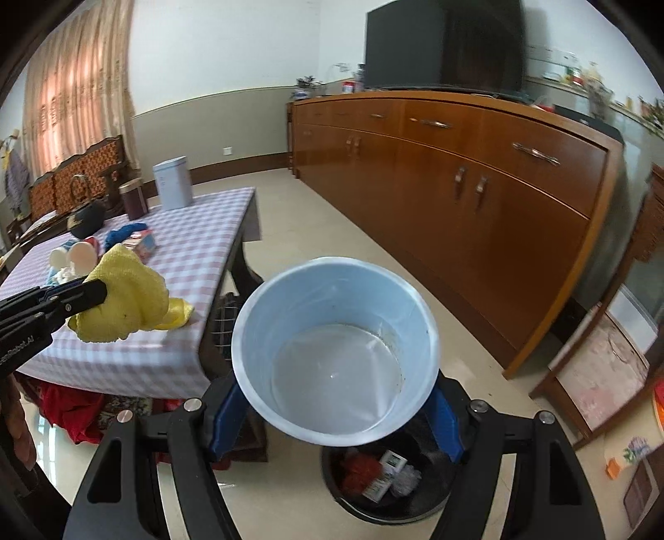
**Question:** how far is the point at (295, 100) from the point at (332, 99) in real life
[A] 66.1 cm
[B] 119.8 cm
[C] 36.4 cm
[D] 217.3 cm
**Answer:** B

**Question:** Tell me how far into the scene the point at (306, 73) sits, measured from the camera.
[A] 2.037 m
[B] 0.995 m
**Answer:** A

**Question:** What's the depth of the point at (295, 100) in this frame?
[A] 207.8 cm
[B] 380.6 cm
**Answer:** A

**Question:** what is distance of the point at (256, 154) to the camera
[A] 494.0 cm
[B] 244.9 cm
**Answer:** B

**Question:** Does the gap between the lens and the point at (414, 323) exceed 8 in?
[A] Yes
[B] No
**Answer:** B

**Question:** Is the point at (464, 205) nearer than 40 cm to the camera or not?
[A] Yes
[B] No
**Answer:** B

